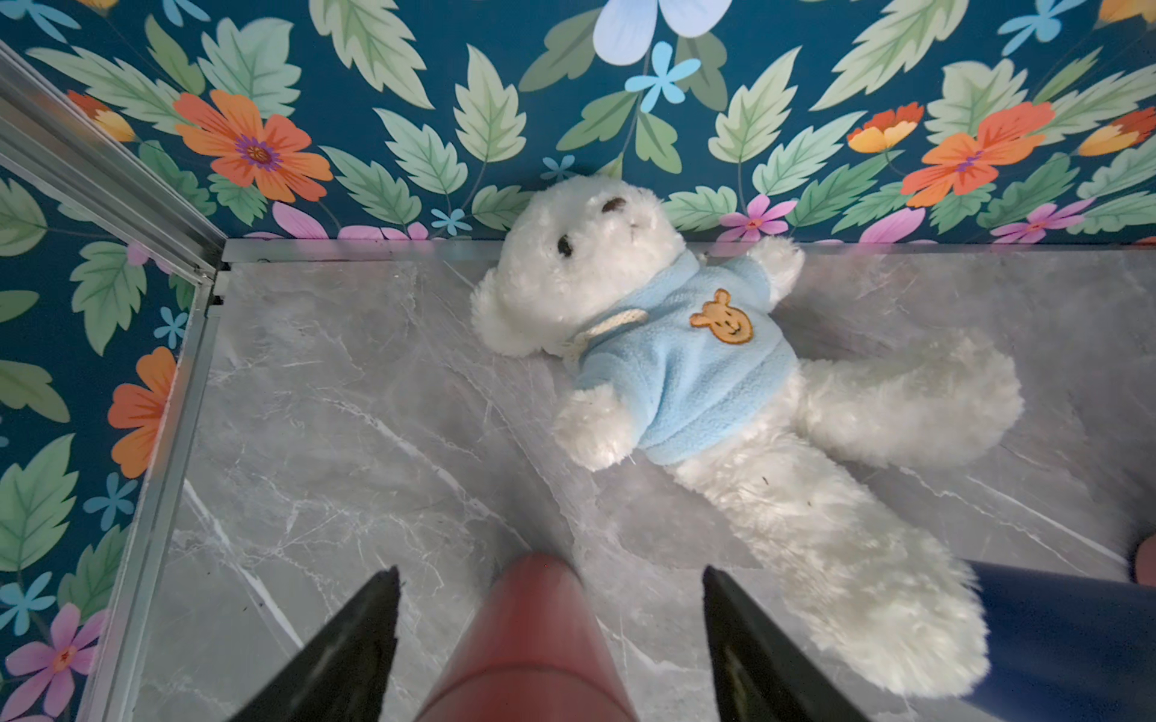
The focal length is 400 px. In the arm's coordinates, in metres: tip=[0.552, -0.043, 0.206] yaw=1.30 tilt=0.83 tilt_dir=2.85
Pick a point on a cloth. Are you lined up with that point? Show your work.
Cloth: pixel (696, 367)
Where the gripper would land if lowered straight down: (552, 549)
Error right in the image ≈ 0.073 m
Error up in the image ≈ 0.085 m
Image right, in the arm's axes = (cos(yaw), sin(yaw)) = (cos(1.30), sin(1.30)) = (0.267, 0.964)
Image up, in the arm's axes = (-sin(yaw), cos(yaw)) = (-0.964, 0.267)
Move = error right × image right + error up × image up = 0.073 × (0.267, 0.964) + 0.085 × (-0.964, 0.267) = (-0.062, 0.093) m
Target = tip + move = (0.552, -0.043) + (-0.062, 0.093) = (0.490, 0.050) m
Distance to move = √((-0.062)² + 0.093²) = 0.112 m
Lined up (within 0.02 m)? 0.112 ≥ 0.02, so no
